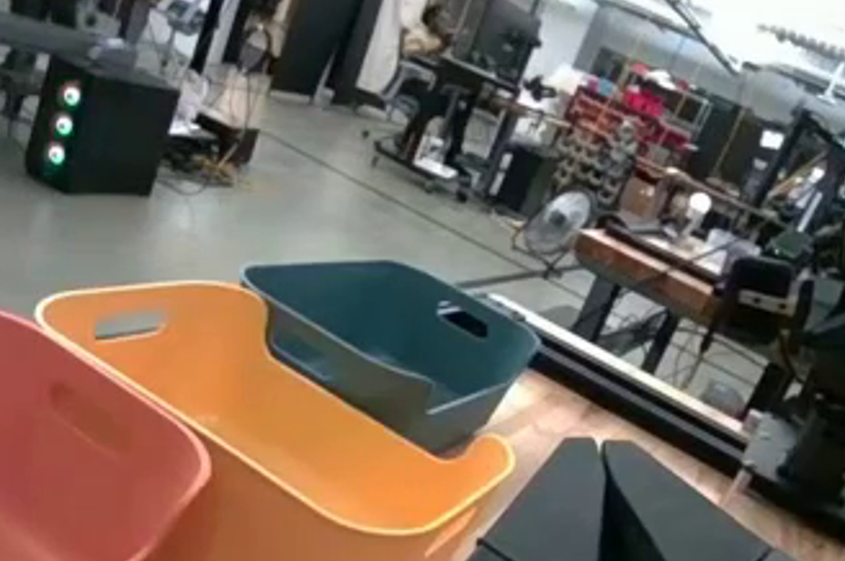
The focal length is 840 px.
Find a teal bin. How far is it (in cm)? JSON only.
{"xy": [382, 333], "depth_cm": 64.9}
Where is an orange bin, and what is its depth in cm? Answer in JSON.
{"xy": [318, 536], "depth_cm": 30.3}
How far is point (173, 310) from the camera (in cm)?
43.7
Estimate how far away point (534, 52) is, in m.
4.974
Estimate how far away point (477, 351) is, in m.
0.638
